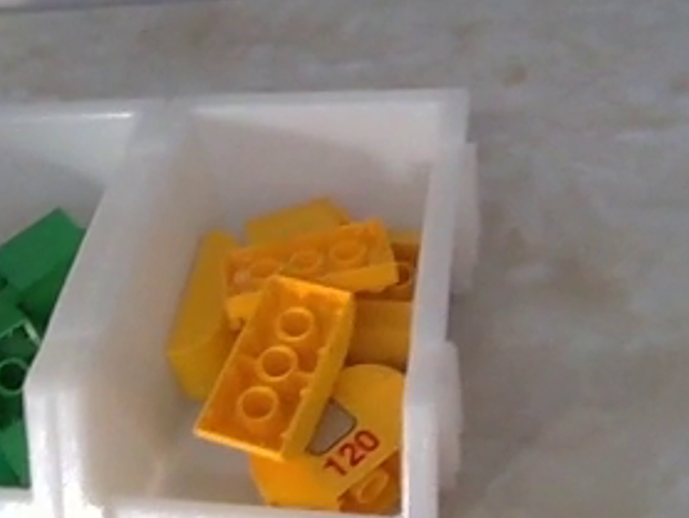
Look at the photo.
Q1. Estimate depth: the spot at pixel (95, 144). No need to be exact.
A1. 40 centimeters

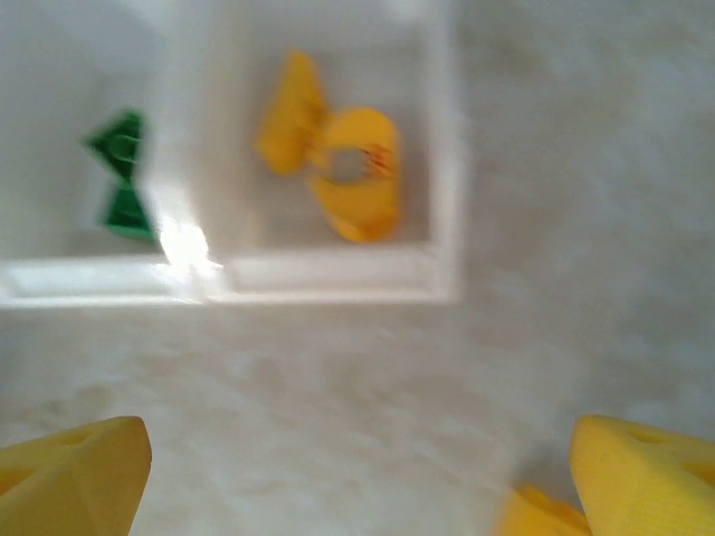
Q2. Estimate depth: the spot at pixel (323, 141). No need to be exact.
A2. 22 centimeters

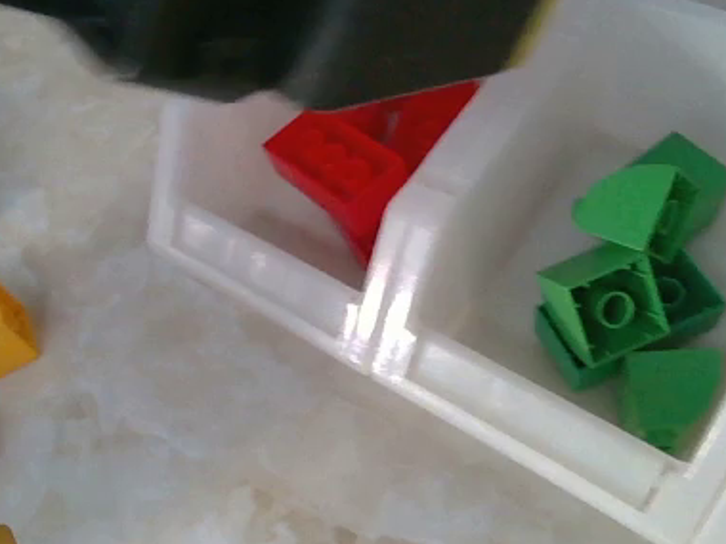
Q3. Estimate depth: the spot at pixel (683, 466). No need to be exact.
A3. 23 centimeters

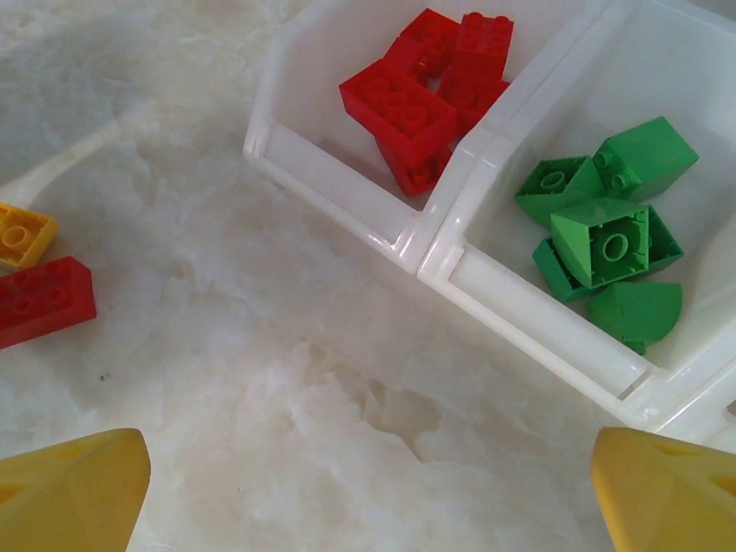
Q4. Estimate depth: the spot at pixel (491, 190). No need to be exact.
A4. 20 centimeters

